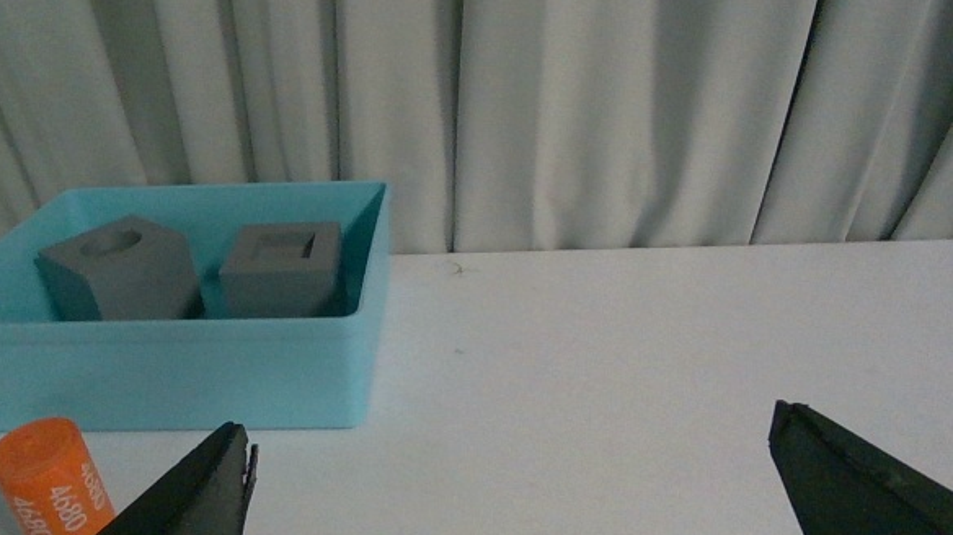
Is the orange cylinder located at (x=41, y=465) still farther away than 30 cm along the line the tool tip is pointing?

no

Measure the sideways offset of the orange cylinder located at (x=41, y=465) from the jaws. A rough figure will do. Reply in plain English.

22 cm left to line up with the orange cylinder located at (x=41, y=465).

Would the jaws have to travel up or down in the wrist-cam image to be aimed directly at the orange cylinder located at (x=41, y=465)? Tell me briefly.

Down.

